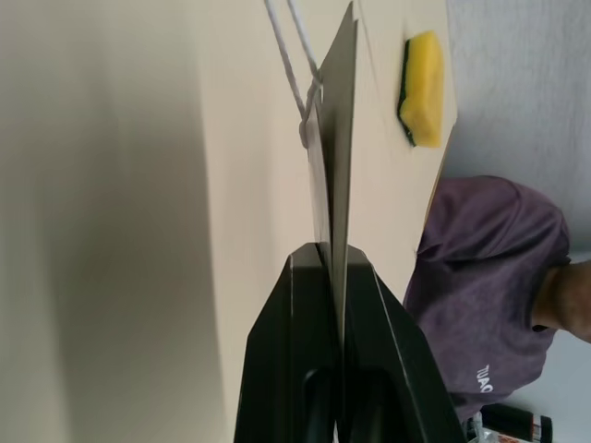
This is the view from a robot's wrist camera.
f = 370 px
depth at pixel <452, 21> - 63.5 centimetres.
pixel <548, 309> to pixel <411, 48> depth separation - 42.8 centimetres.
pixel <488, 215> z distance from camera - 72.0 centimetres.
